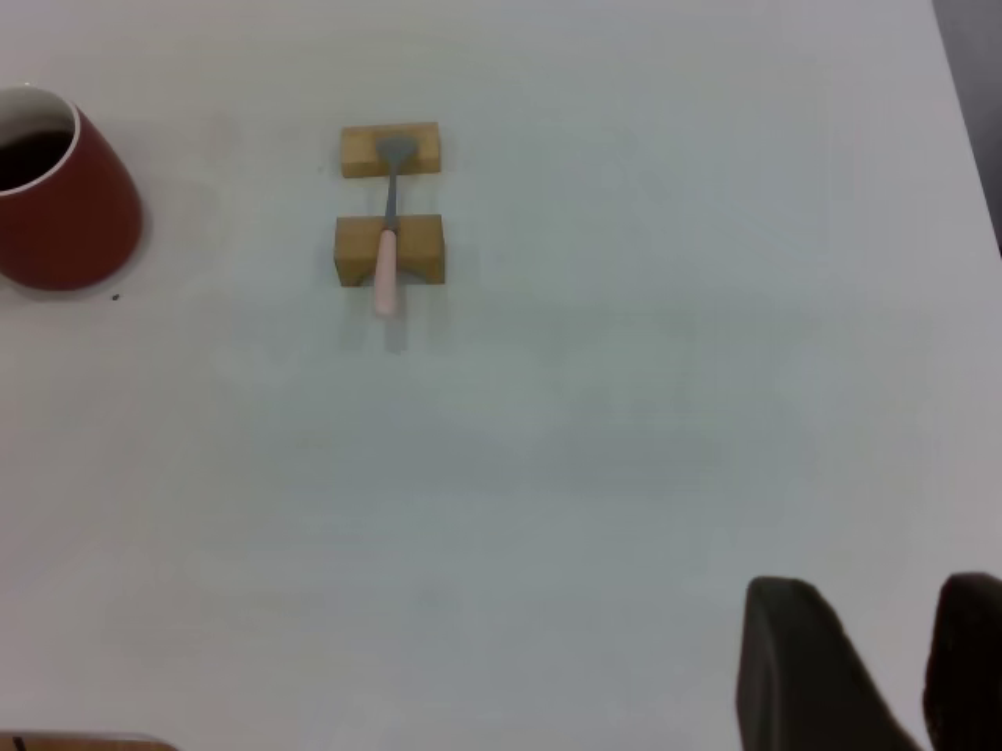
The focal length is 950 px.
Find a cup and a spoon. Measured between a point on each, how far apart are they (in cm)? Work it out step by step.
Cup: pixel (61, 202), depth ≈ 50.6 cm
Spoon: pixel (387, 237), depth ≈ 53.6 cm
Difference across the image ≈ 16.8 cm
Depth difference = 53.6 - 50.6 = 3.0 cm
Straight-line distance = √(difference across the image² + depth difference²) = √(16.8² + 3.0²) = 17.1 cm
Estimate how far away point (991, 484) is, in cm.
50.1
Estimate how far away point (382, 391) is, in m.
0.53
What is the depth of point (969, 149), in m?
0.61
